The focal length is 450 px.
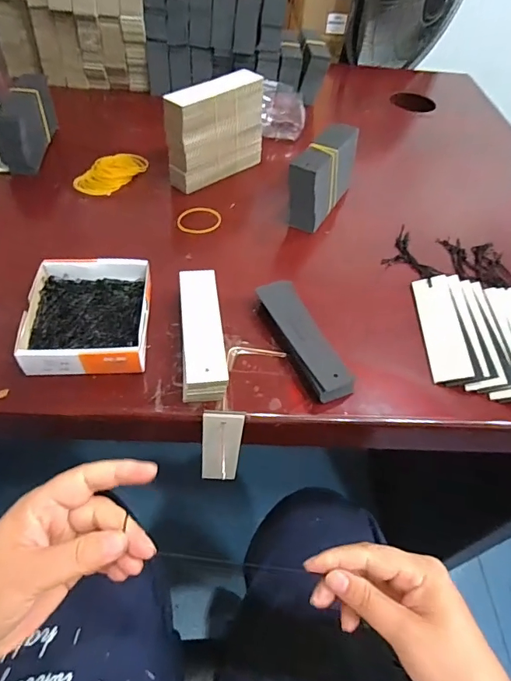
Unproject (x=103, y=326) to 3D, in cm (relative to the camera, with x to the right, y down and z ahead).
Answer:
(-13.6, -1.3, 39.2)

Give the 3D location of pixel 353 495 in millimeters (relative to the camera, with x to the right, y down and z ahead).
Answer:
(218, 348, 1002)

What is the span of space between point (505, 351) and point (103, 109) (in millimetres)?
657

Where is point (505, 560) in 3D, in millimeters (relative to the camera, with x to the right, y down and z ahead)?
(517, 455, 937)

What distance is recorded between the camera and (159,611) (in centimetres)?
47.4

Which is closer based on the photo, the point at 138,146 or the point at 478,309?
the point at 478,309

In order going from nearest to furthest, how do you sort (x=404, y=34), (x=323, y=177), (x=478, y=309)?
(x=478, y=309) → (x=323, y=177) → (x=404, y=34)

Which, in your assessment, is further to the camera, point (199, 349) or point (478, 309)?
point (478, 309)

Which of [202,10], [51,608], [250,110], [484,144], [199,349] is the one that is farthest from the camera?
[484,144]

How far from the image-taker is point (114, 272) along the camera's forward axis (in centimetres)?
42.4

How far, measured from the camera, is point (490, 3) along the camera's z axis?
1952 mm

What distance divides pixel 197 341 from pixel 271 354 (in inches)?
2.90

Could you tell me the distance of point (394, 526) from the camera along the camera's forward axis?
37.80 inches

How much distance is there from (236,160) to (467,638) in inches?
20.92

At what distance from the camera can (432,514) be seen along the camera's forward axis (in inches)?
36.34

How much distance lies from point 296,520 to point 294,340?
0.886 ft

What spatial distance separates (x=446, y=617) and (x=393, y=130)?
1.20 meters

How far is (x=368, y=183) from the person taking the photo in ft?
4.14

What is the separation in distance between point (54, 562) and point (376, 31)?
116.9 centimetres

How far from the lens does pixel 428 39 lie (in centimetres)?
107.4

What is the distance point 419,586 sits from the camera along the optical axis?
287 mm

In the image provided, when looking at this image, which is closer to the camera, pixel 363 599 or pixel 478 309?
pixel 363 599

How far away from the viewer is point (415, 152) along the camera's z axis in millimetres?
1214
